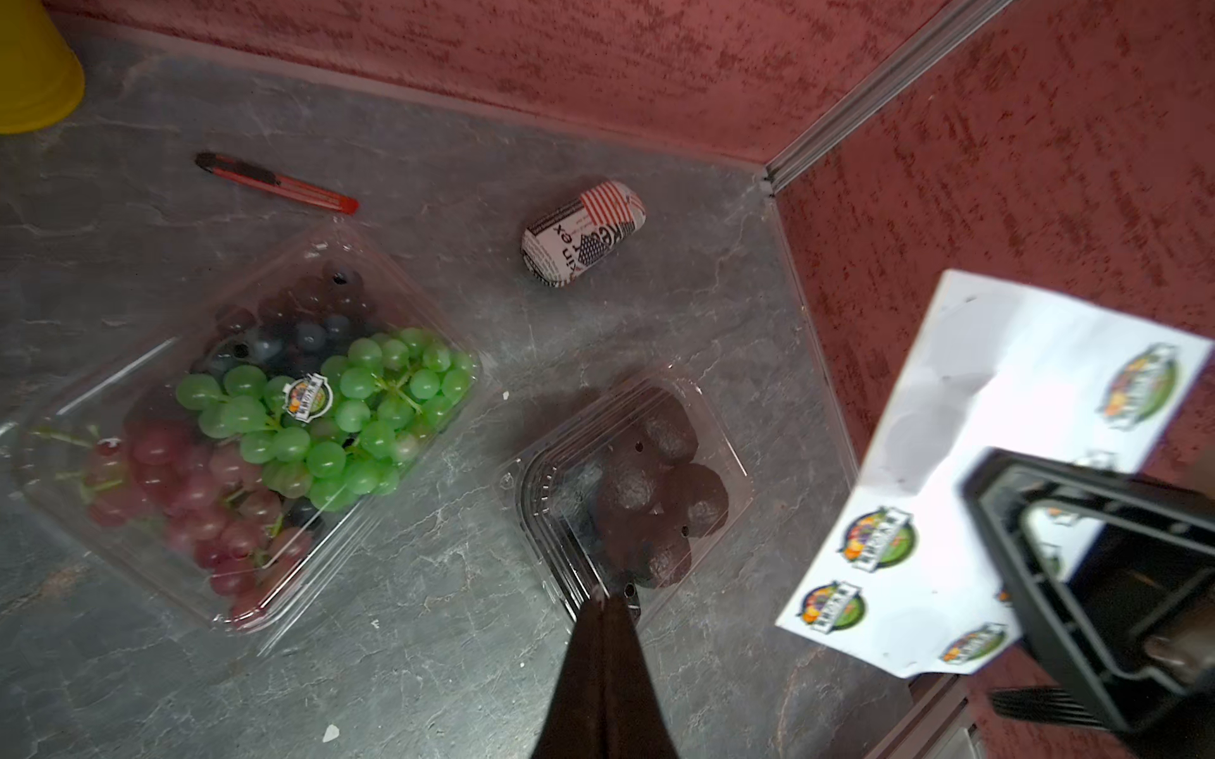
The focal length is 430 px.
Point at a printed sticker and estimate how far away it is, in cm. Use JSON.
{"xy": [833, 607], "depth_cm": 13.5}
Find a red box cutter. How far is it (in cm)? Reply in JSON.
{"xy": [225, 167], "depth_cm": 31.2}
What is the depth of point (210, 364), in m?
0.23
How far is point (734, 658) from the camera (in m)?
0.42
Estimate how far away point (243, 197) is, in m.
0.32
